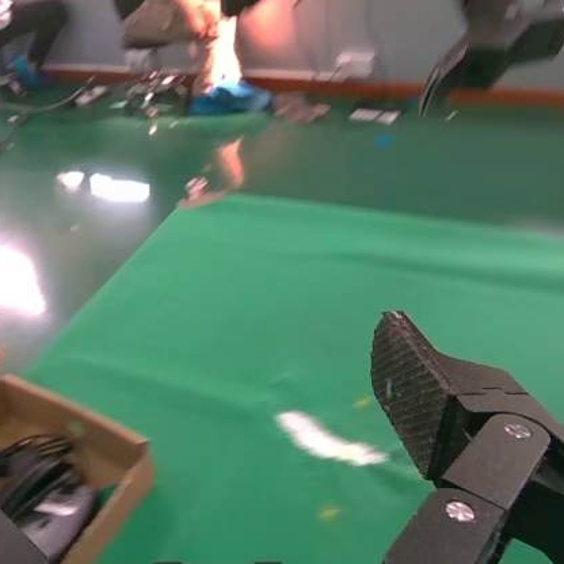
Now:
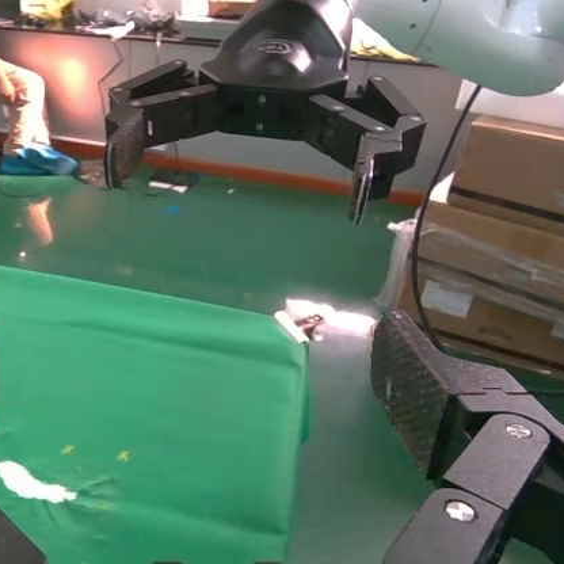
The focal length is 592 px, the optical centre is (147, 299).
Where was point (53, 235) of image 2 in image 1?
[245, 177]
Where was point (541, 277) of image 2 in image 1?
out of view
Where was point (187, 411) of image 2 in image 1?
[510, 362]
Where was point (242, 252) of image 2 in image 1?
[470, 185]
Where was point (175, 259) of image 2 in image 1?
[389, 196]
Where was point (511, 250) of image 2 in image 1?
out of view
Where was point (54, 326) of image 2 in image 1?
[315, 259]
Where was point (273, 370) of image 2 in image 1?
out of view
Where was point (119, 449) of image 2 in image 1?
hidden
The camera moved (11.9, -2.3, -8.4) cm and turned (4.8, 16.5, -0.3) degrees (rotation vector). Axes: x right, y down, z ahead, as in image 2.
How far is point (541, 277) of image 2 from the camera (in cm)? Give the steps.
Match in image 1: out of view, so can't triangulate
Estimated depth ≈ 162.5 cm
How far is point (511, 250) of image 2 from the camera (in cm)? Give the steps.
Match in image 1: out of view, so can't triangulate
Estimated depth ≈ 163.7 cm
